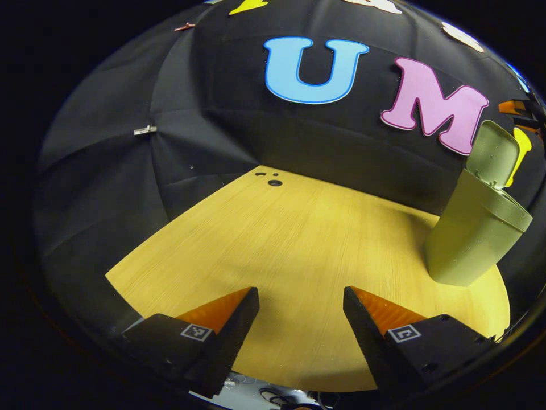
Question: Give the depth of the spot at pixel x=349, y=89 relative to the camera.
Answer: 41.8 centimeters

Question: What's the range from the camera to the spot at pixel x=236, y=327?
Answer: 9.2 centimeters

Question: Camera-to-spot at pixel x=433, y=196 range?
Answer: 49.3 centimeters

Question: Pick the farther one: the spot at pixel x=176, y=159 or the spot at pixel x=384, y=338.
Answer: The spot at pixel x=176, y=159

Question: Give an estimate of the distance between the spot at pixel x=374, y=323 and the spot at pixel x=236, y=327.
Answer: 8.8 centimeters

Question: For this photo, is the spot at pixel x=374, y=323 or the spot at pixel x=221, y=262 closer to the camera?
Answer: The spot at pixel x=374, y=323

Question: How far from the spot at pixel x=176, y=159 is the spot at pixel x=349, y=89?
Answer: 72.9 centimeters

